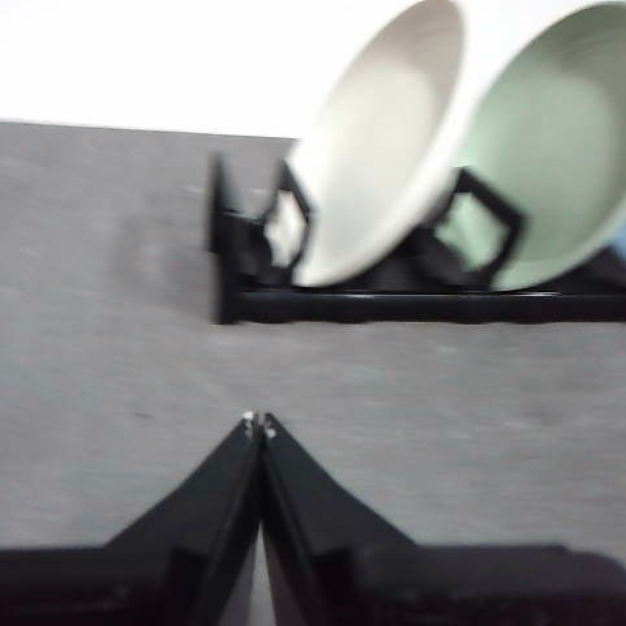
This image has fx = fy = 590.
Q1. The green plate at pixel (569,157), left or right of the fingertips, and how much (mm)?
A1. 219 millimeters to the right to line up with the green plate at pixel (569,157).

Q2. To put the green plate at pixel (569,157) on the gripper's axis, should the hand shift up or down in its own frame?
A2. To aim directly at the green plate at pixel (569,157), the end effector must shift, in its own frame, up.

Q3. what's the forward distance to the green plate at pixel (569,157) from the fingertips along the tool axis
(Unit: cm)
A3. That'd be 31.7 centimeters.

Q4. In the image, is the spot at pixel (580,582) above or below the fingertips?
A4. In the image, the spot at pixel (580,582) is below the fingertips.

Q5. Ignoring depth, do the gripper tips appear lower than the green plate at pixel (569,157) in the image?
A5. Yes.

